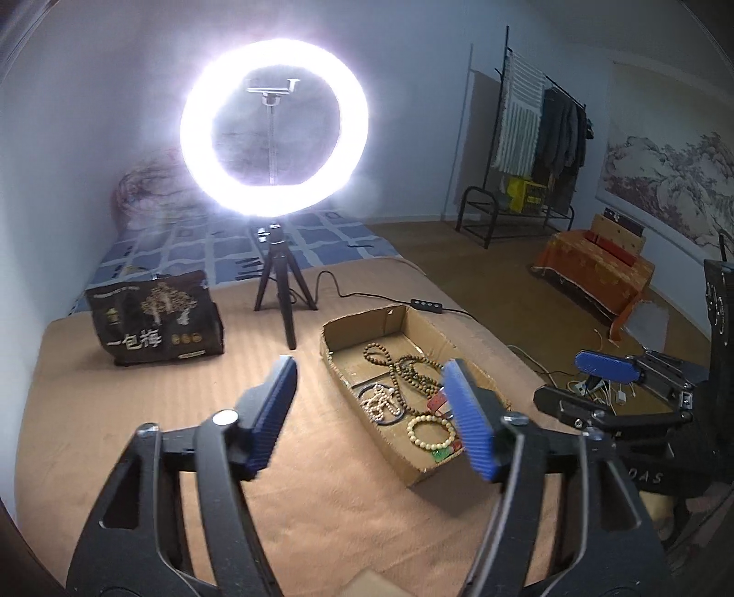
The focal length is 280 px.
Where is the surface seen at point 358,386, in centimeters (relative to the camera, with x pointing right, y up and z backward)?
(-1.5, -13.9, -39.2)

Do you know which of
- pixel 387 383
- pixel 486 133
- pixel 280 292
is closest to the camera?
pixel 387 383

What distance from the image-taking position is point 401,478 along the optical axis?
0.277m

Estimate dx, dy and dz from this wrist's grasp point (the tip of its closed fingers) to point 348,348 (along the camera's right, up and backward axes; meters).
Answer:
(-0.032, -0.060, -0.324)

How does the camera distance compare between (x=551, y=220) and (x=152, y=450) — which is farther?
(x=551, y=220)

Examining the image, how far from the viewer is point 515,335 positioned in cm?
104.6

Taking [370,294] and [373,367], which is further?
[370,294]

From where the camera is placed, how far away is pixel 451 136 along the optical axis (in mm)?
1837

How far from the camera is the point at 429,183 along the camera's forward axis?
199.1 cm

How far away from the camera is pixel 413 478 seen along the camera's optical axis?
25.5 cm

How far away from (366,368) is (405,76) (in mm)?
1836

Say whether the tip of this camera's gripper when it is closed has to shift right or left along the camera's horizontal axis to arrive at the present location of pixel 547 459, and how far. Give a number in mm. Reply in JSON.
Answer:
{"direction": "right", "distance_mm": 51}

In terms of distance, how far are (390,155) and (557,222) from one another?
2.221m

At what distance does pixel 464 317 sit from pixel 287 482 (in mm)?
463

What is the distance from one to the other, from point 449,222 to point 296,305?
1939mm

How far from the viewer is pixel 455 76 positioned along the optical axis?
1.560 metres

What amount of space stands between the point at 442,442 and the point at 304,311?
35.1cm

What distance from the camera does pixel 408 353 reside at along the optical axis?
1.509 feet

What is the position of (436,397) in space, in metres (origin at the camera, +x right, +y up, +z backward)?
(0.086, -0.135, -0.332)

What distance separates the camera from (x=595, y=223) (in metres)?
1.363

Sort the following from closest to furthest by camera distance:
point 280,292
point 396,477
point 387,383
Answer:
point 396,477
point 387,383
point 280,292

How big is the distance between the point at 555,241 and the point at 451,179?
39.19 inches

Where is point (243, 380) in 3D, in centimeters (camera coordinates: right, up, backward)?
(-18.8, -13.6, -38.0)

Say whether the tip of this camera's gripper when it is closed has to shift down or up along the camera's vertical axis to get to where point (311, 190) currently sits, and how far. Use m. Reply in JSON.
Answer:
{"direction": "up", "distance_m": 0.177}

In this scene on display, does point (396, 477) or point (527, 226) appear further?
point (527, 226)

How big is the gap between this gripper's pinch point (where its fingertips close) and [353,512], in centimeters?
23.6

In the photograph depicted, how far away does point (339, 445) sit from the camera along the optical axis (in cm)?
31.4
